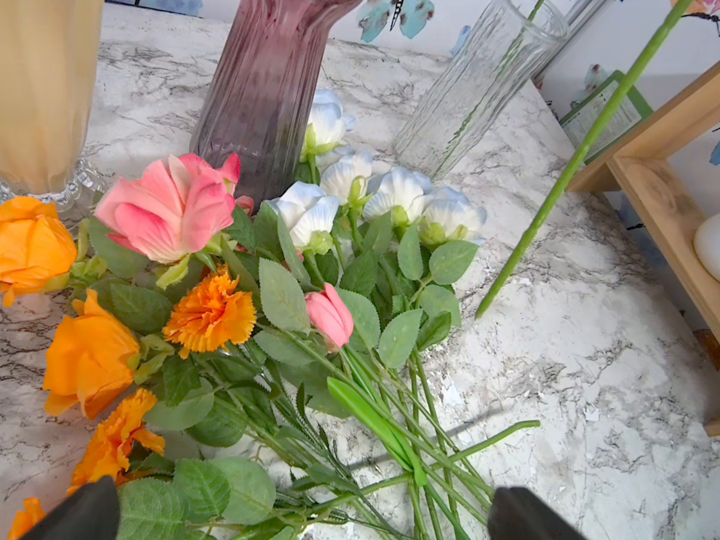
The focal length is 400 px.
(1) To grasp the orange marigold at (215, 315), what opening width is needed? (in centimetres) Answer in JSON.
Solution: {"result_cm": 4.8}
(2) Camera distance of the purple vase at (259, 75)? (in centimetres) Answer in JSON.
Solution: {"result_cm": 28.7}
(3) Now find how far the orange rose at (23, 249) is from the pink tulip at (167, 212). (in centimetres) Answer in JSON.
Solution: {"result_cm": 11.1}
